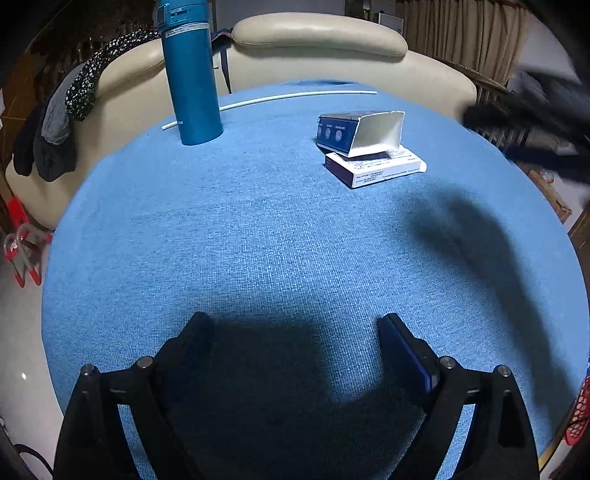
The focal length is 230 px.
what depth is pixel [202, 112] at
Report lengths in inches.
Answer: It's about 9.3 in away.
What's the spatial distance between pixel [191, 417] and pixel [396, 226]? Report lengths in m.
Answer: 0.187 m or so.
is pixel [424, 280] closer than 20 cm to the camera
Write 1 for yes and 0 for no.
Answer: 1
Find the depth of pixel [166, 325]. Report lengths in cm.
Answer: Maybe 11.5 cm.
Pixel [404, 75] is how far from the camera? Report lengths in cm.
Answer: It's about 48.5 cm away.
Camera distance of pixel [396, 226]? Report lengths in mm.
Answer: Close to 165 mm.
